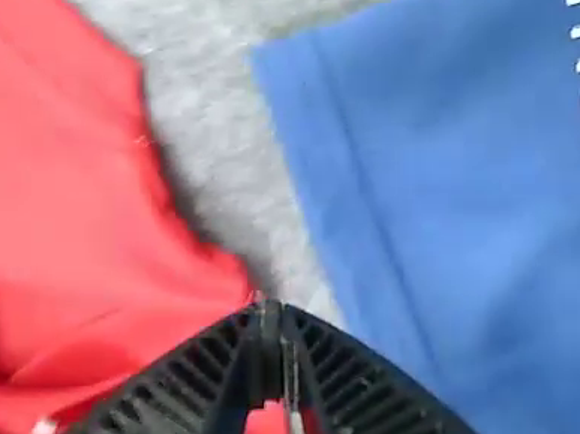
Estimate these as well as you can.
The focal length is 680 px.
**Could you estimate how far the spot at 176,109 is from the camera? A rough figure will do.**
19 centimeters

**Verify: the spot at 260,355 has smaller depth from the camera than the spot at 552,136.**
Yes

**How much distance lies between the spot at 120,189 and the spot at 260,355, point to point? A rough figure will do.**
9 centimeters

